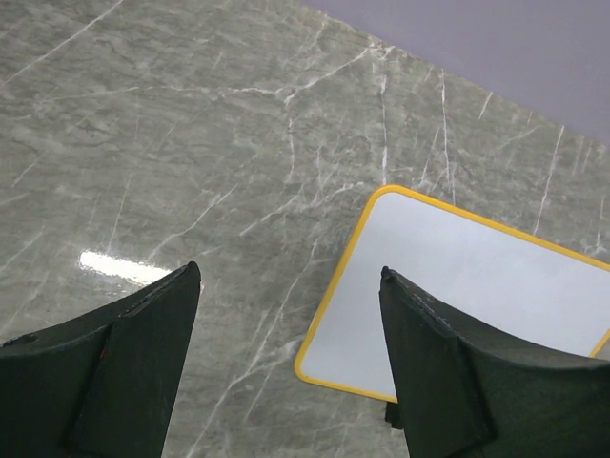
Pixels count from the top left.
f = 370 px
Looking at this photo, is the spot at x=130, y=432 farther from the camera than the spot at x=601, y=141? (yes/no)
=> No.
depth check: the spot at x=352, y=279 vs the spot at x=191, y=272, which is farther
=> The spot at x=352, y=279.
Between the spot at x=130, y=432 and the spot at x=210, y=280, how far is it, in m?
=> ~0.295 meters.
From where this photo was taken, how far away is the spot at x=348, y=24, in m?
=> ~0.523 meters.
